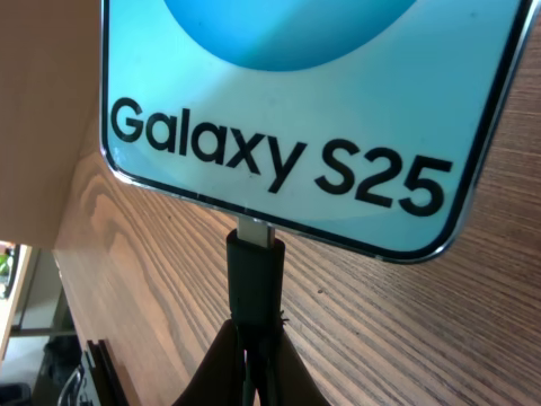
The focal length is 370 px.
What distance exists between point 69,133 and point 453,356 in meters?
0.705

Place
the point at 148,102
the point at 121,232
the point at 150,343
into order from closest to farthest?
1. the point at 148,102
2. the point at 150,343
3. the point at 121,232

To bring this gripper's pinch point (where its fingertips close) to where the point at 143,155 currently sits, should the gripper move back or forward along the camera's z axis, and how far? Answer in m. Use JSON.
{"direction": "back", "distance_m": 0.022}

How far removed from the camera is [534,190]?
0.441 ft

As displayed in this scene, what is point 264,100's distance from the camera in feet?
0.201

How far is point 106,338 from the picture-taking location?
0.413 metres

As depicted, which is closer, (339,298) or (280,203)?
(280,203)

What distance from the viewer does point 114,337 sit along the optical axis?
0.396 metres

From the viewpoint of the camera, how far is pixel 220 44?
0.062 m

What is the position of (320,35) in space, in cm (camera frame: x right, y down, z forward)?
(0.8, -2.6, 5.6)

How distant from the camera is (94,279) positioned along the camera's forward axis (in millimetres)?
480

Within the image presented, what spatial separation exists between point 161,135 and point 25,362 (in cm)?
242.4

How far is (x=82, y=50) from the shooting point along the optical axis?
0.628m

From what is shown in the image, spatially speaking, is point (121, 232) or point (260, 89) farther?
point (121, 232)

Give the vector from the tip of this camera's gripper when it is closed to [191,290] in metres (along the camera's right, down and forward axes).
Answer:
(-0.060, 0.036, 0.198)

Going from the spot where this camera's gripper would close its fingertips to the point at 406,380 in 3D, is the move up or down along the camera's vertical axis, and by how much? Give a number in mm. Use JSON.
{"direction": "down", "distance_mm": 40}

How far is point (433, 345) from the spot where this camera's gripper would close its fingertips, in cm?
9.2

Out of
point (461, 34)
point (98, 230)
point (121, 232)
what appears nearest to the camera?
point (461, 34)

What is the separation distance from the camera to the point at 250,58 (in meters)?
0.060

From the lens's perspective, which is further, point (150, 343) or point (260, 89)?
point (150, 343)

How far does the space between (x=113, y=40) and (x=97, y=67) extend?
0.686 metres

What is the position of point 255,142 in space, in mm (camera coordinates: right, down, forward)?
(-3, -11, 64)

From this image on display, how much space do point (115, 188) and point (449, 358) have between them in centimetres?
43.9

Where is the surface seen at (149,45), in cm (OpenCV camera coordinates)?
(-2.3, -2.9, 6.7)

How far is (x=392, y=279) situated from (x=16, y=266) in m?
1.830

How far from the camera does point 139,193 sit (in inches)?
16.25
